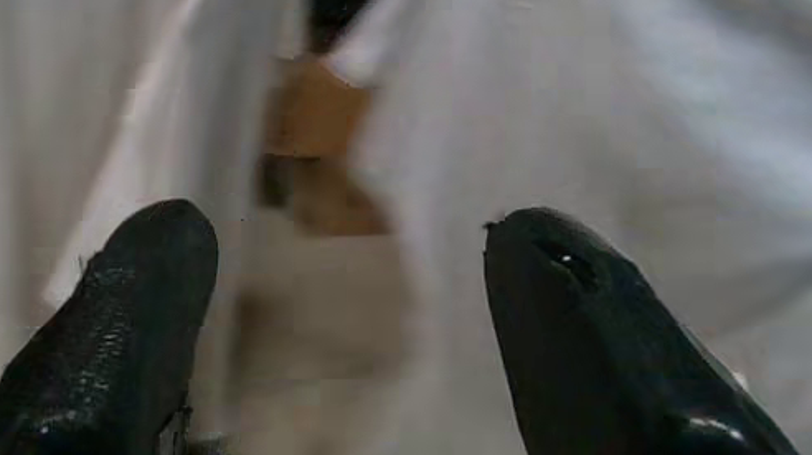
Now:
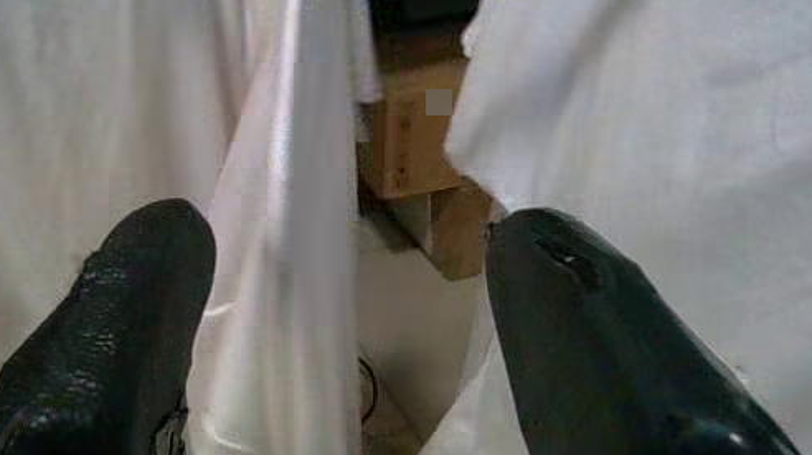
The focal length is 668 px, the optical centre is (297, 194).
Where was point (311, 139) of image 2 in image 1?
[243, 38]
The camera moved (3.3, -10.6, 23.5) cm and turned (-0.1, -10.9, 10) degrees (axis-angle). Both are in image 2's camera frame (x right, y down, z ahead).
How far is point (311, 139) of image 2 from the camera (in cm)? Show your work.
In image 1: (243, 38)
Lens distortion: small
Without the rotation = (243, 38) rotated by (0.1, 10.9, -10) degrees = (343, 38)
Shift in y = 38 - 139 = -101 px
Pixels from centre = 38 - 194 = -156 px
Depth = (focal length × move down - pixels from centre × move ahead) / shift = (668 × (-10.6) - (-156) × 23.5) / (-101) = (-7080.8 - (-3666)) / (-101) = -3414.8 / (-101) = 33.8 cm
